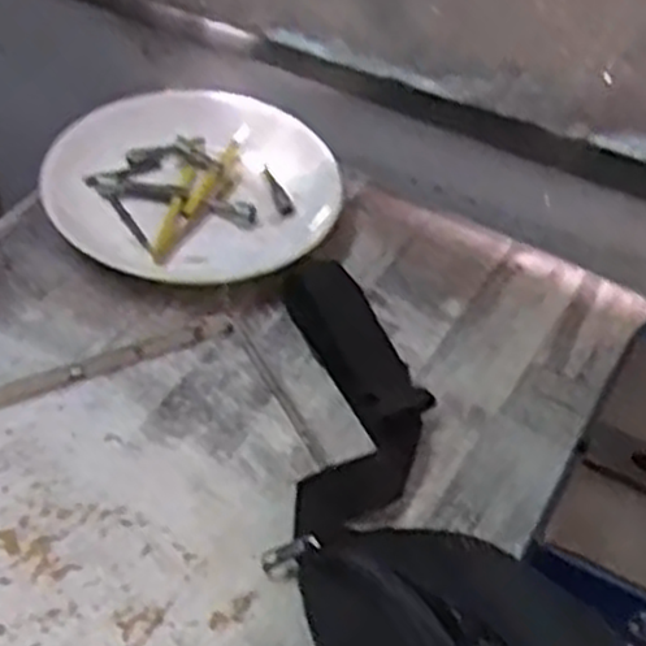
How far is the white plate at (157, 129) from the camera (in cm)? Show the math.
Endpoints: (38, 187), (344, 187)
Physical size ≈ 22.1 cm
Apparent size = 344 - 38 = 306 px
Focal length ≈ 970 px
Distance from the camera = focal length · physical size / apparent size = 970 · 22.1 / 306 = 70.1 cm
